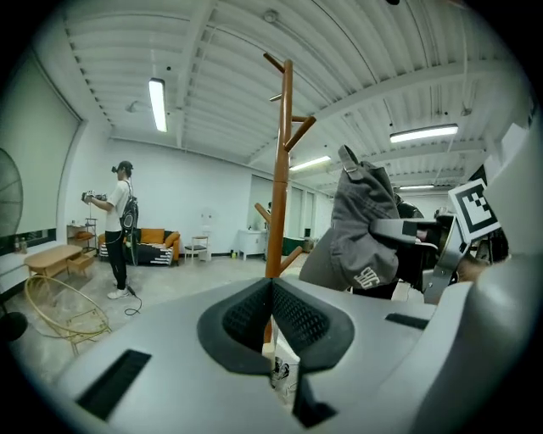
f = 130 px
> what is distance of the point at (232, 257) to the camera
4676 millimeters
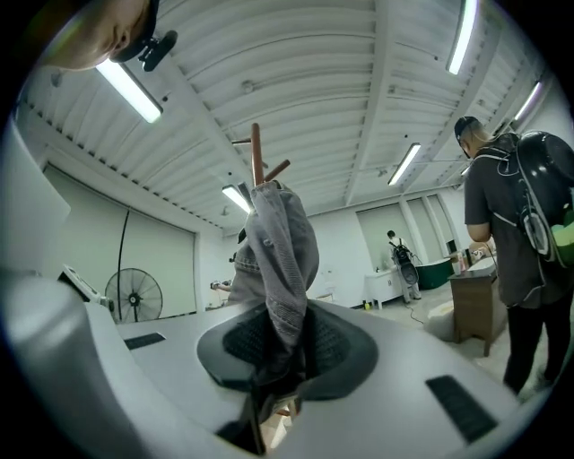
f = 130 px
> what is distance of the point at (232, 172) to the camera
2735 millimeters
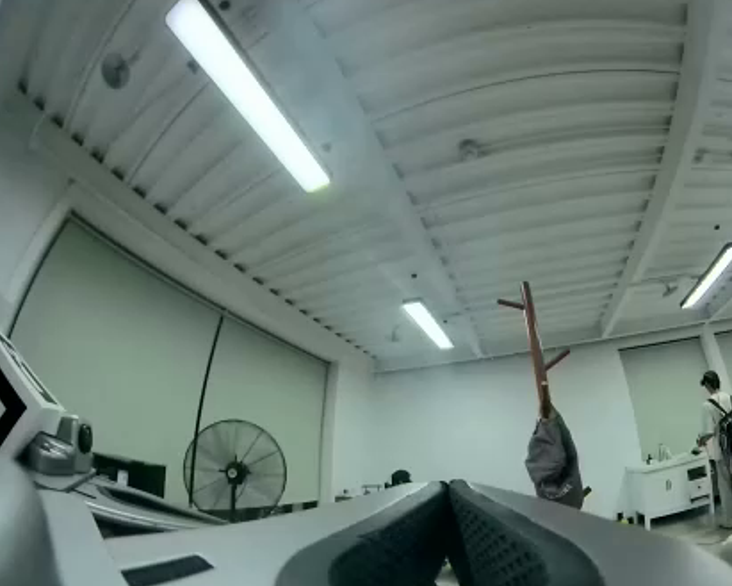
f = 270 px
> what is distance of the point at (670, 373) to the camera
2959 millimeters
